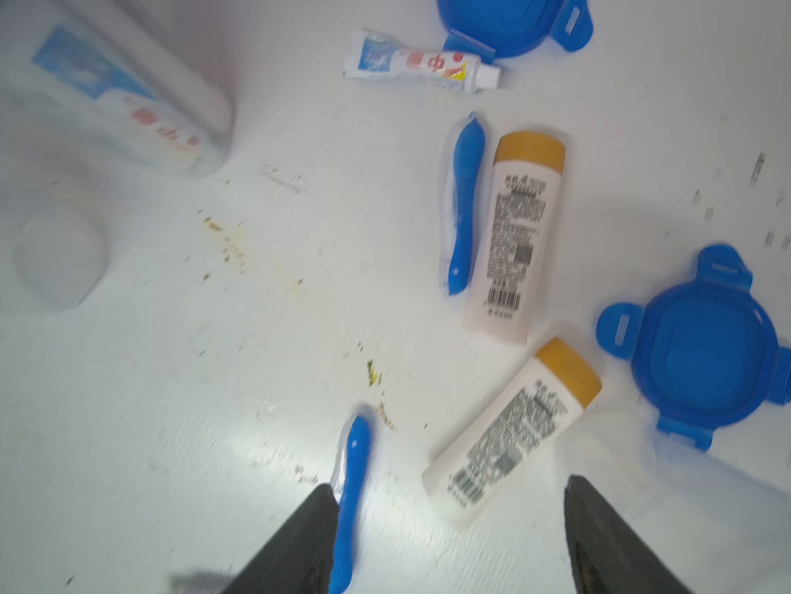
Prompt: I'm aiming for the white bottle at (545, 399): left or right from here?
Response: right

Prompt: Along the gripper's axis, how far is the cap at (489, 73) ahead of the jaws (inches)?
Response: 7 inches

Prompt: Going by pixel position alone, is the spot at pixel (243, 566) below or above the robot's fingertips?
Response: below

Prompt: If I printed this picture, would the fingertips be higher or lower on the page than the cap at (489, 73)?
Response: lower

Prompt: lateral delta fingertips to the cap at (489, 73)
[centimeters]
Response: right 3 centimeters

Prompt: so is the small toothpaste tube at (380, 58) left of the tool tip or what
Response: yep

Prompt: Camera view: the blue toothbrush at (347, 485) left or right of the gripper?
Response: left

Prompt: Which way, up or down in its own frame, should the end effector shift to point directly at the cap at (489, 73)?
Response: up

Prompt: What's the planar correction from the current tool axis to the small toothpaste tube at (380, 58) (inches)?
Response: left 1 inch and up 5 inches

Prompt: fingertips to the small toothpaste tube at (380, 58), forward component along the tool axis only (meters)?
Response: 0.21 meters

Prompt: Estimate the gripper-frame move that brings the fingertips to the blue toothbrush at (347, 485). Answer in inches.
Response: left 2 inches, down 4 inches and forward 3 inches

